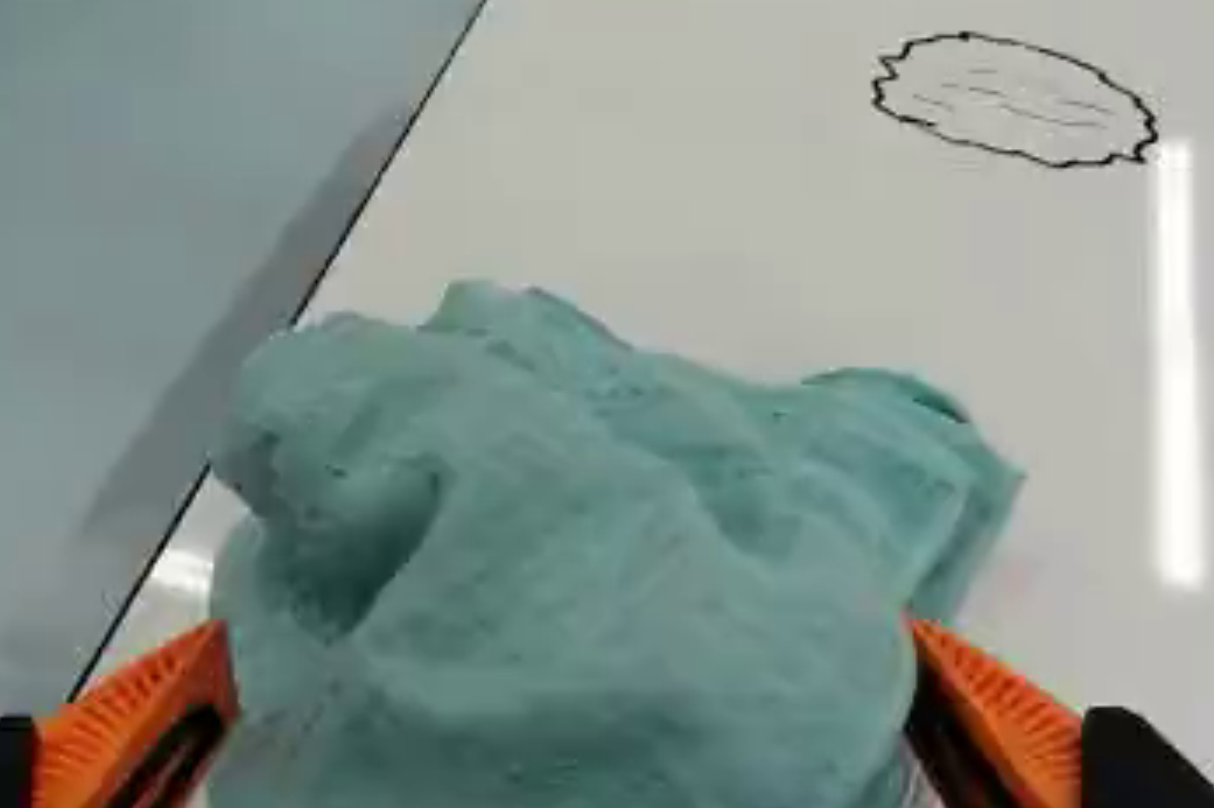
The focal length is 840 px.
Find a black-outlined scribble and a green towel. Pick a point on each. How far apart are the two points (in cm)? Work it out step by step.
Black-outlined scribble: at (1016, 103), depth ≈ 32.0 cm
Green towel: at (596, 757), depth ≈ 13.4 cm
Offset in the image plane ≈ 25.1 cm
Depth offset = 32.0 − 13.4 = 18.6 cm
Total distance = √(offset in the image plane² + depth offset²) = √(25.1² + 18.6²) = 31.2 cm
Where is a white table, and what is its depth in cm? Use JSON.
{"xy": [624, 113], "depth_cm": 31.5}
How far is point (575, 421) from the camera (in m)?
0.16
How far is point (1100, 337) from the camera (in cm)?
26.1
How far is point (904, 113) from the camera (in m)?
0.32
